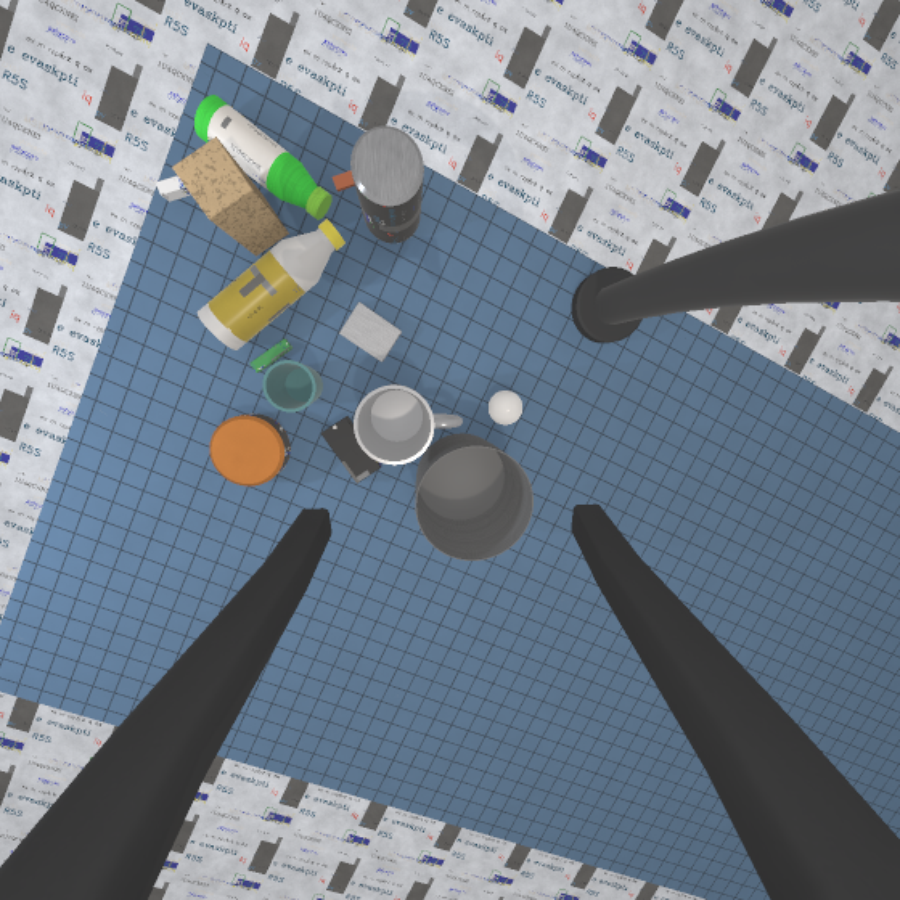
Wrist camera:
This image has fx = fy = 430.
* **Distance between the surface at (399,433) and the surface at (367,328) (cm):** 13.3 centimeters
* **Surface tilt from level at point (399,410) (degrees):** 0°
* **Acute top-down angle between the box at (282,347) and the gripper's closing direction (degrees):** 34°
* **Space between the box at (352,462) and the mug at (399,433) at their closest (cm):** 1.3 centimeters
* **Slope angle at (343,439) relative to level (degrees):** 0°
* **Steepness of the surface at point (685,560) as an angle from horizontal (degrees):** 0°
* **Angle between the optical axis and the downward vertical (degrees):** 11°
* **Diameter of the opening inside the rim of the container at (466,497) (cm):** 12.3 centimeters
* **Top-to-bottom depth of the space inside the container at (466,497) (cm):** 11.9 centimeters
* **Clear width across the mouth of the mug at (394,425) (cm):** 7.5 centimeters
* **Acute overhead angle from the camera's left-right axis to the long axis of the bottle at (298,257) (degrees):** 39°
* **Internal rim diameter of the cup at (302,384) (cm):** 4.9 centimeters
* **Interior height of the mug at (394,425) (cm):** 10.5 centimeters
